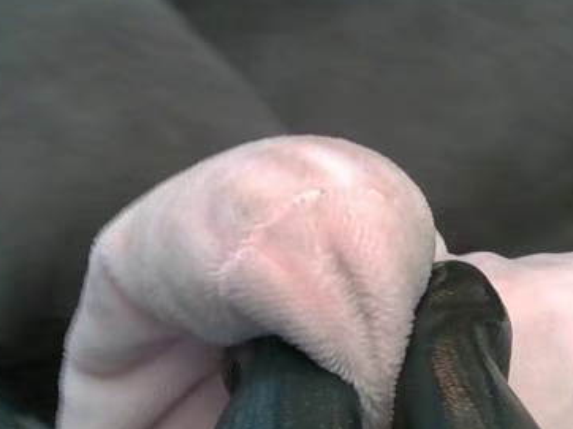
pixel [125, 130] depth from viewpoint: 38.1 cm.
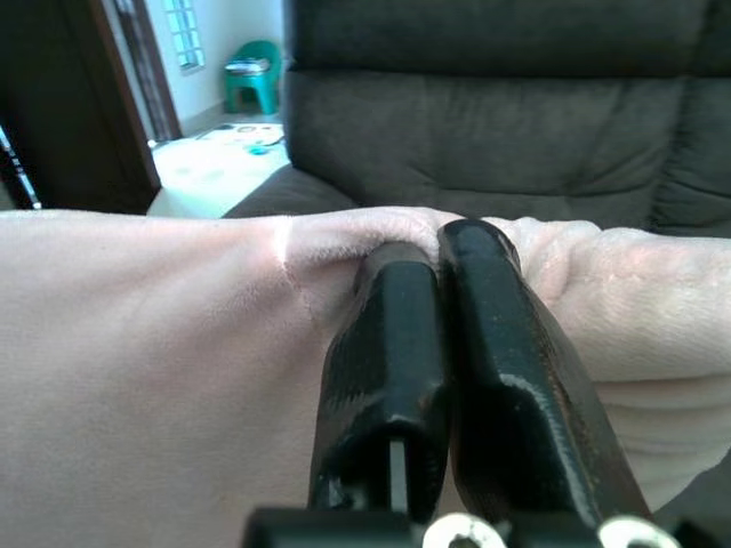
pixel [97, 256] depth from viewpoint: 10.5 cm.
